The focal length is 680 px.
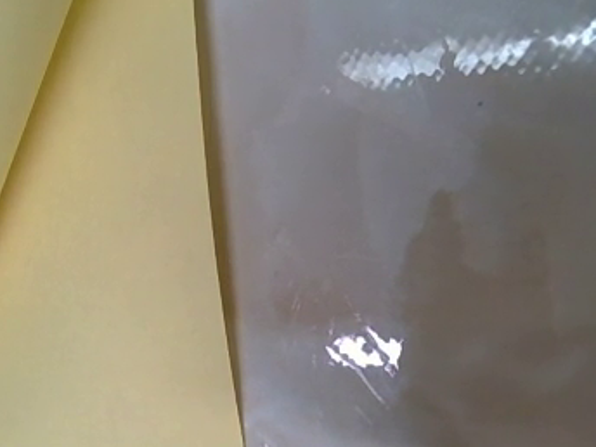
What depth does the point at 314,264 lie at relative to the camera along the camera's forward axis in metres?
0.098

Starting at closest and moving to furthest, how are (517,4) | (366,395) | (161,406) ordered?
(517,4), (366,395), (161,406)

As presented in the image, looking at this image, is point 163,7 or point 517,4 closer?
point 517,4

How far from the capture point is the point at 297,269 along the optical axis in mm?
100

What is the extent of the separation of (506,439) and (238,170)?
54 millimetres

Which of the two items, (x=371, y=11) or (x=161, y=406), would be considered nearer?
(x=371, y=11)

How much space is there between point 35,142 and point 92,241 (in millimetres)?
20

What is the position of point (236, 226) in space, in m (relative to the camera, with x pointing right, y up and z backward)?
(-0.009, -0.001, -0.104)

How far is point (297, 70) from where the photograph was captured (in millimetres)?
92

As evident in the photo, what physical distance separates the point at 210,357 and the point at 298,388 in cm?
1.7

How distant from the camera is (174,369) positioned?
0.121m

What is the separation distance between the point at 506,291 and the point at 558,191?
0.046ft

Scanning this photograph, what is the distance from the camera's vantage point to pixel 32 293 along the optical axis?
0.447 ft

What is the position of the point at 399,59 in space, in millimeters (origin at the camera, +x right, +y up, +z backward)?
(12, 19, -84)

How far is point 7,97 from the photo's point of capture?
0.356 feet

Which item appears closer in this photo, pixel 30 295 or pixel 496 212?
pixel 496 212

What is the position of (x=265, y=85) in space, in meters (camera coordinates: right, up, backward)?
(-0.004, 0.018, -0.095)

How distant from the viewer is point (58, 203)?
0.408 feet

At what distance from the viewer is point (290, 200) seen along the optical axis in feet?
0.321

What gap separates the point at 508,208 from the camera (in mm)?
81

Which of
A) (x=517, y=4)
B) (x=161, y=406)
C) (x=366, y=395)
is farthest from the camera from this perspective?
(x=161, y=406)

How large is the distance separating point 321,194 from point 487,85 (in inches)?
1.07
